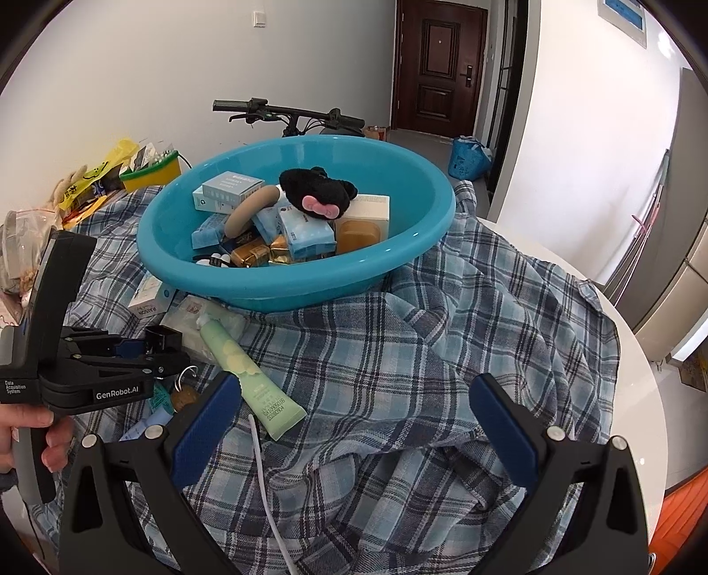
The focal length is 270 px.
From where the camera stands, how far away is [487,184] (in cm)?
217.8

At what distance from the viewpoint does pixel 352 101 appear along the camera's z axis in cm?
204.1

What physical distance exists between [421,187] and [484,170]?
245.9 centimetres

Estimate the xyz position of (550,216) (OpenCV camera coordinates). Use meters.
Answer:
(1.121, -0.448, 1.199)

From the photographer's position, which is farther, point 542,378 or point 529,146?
point 529,146

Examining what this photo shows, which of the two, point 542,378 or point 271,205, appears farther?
point 271,205

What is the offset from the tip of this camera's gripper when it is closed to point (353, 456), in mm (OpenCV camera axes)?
(-1, 70, 29)

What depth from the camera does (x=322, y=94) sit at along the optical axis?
153.8 centimetres

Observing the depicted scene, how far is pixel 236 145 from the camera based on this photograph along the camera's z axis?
1027mm

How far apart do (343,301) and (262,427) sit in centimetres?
12.2

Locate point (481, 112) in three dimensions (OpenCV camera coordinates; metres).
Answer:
(1.618, -2.305, 2.555)

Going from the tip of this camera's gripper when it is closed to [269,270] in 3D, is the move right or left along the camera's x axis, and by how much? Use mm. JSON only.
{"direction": "left", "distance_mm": 52}

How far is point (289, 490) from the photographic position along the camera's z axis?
5.51 inches

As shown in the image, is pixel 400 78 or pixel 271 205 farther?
pixel 400 78

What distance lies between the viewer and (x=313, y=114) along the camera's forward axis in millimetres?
691

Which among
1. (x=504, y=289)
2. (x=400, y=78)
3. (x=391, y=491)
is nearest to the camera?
(x=391, y=491)

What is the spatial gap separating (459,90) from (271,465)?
13.662ft

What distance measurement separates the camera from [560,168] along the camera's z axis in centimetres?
98.5

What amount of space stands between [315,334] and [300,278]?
9.2cm

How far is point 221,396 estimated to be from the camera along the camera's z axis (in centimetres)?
8.8

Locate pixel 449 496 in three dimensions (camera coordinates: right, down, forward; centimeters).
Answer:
(6.6, 13.6, 13.9)

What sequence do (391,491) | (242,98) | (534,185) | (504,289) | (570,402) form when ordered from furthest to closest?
(534,185) > (242,98) > (504,289) > (570,402) > (391,491)

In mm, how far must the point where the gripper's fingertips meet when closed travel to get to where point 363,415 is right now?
72

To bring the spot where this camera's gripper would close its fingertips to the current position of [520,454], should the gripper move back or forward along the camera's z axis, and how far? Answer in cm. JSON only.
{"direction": "back", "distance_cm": 6.7}

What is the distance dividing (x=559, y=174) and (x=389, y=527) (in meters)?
1.580

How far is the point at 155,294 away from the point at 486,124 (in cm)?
329.6

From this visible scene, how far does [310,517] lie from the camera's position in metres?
0.128
